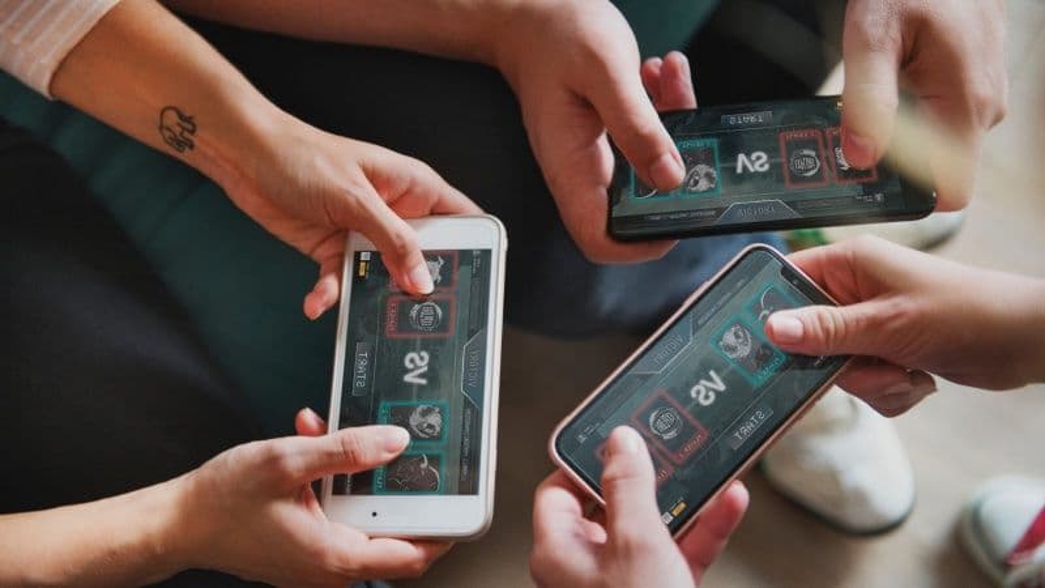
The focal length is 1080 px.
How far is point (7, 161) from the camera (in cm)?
59.1
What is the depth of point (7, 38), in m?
0.571
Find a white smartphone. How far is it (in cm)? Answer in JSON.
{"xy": [423, 383], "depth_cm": 56.7}
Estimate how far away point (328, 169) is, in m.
0.562
